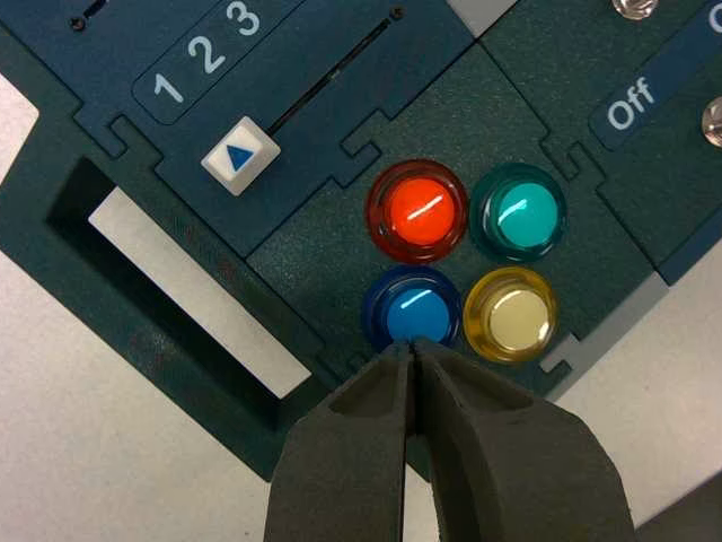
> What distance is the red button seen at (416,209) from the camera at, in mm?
The depth is 148 millimeters.
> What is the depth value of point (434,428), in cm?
11.0 centimeters or so.
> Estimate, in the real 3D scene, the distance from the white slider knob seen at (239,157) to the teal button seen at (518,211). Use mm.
approx 85 millimeters
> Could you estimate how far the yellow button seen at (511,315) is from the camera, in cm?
I'd say 15.6 centimeters.
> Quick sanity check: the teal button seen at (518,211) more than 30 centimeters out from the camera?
No
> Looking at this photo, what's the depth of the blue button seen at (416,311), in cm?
15.2 centimeters or so.
